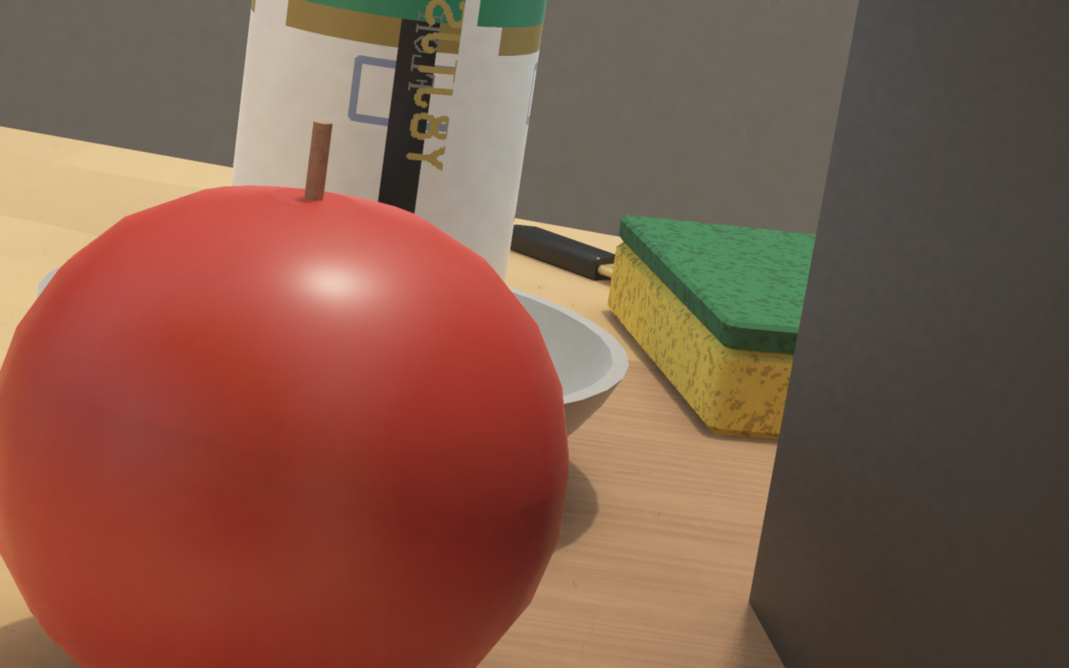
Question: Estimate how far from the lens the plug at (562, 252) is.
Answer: 0.586m

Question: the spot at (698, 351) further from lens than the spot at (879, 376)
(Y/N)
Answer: Y

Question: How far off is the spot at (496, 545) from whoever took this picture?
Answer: 0.271m

